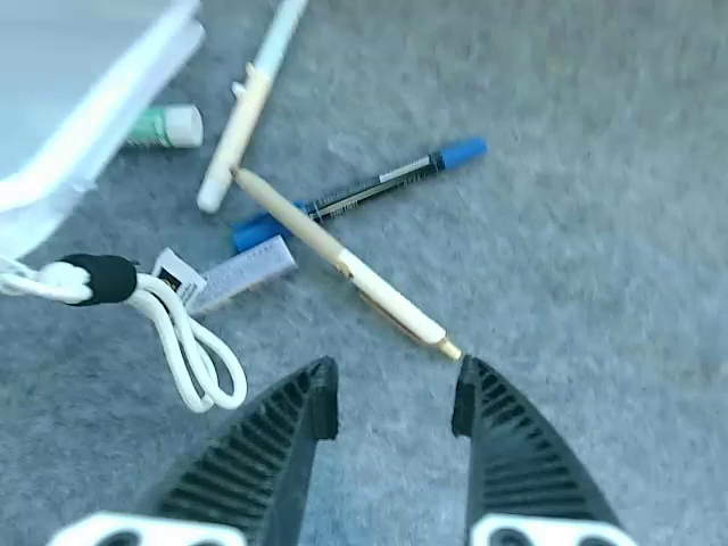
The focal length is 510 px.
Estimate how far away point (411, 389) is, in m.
0.254
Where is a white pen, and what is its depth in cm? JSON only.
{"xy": [251, 104], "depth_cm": 26.6}
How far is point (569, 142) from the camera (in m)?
0.281
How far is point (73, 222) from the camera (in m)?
0.261
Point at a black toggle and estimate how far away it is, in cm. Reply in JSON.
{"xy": [100, 276], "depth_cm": 15.3}
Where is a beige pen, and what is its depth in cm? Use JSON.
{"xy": [341, 262], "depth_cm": 24.7}
